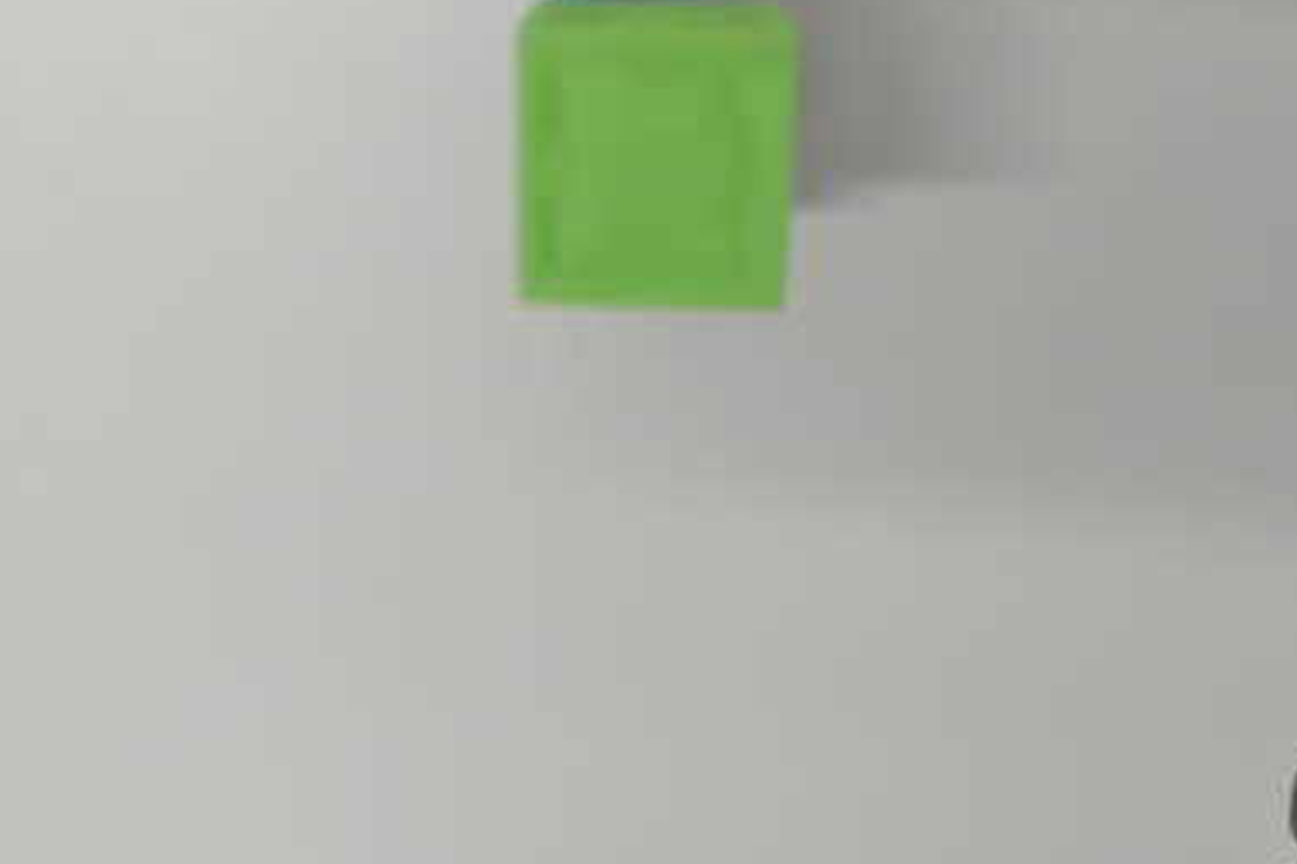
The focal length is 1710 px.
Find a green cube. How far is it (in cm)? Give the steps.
Location: (658, 110)
Edge pixels: (523, 152), (794, 152)
Apparent span = 794 - 523 = 271 px
True span ≈ 5.2 cm
Depth = focal length × true span / apparent span = 1710 × 5.2 / 271 = 32.8 cm
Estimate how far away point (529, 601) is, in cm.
47.1
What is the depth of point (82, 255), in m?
0.444
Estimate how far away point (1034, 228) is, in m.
0.438
